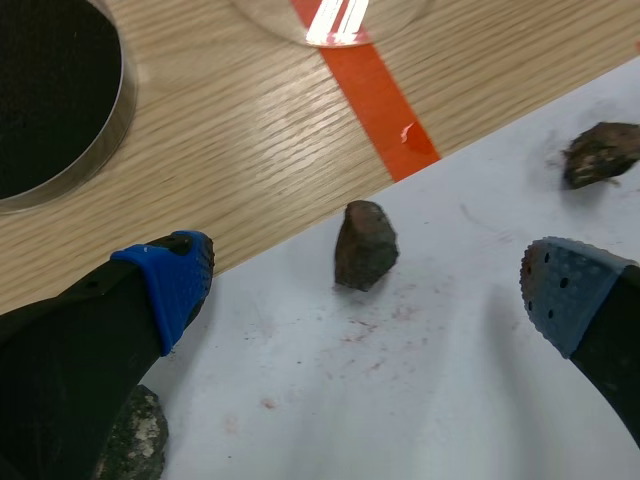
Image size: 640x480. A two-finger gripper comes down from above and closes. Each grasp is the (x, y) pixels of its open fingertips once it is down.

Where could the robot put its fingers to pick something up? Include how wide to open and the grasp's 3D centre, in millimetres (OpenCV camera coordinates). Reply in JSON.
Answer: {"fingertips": [[300, 245], [423, 251]], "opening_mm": 40, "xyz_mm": [13, 0, 128]}

